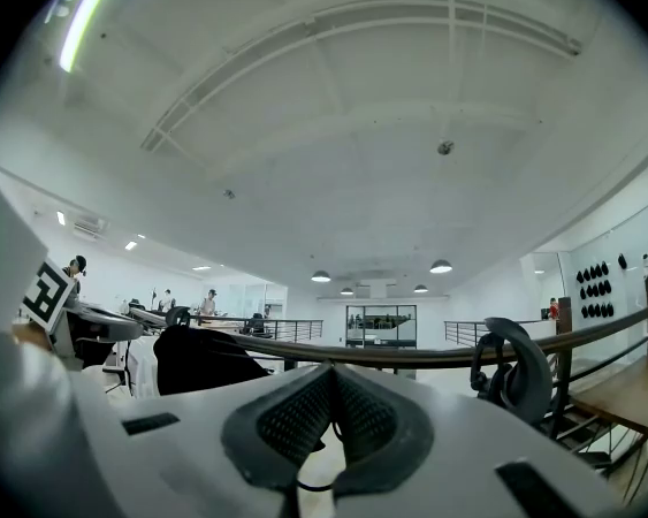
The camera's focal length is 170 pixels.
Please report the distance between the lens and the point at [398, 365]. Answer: about 0.57m
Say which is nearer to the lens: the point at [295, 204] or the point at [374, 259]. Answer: the point at [295, 204]
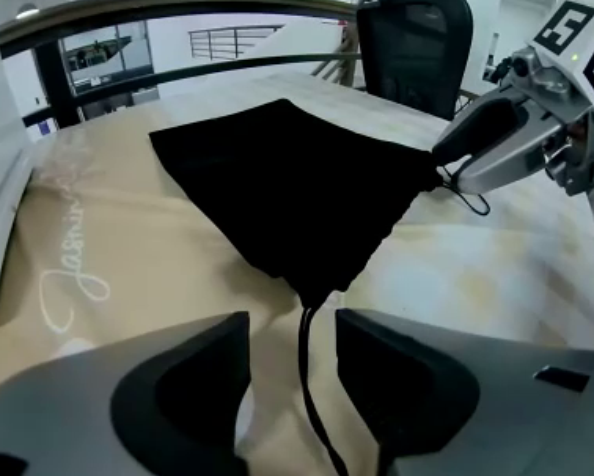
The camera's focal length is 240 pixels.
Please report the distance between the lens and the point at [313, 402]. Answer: about 0.11m
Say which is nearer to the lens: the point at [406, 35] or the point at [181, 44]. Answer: the point at [406, 35]
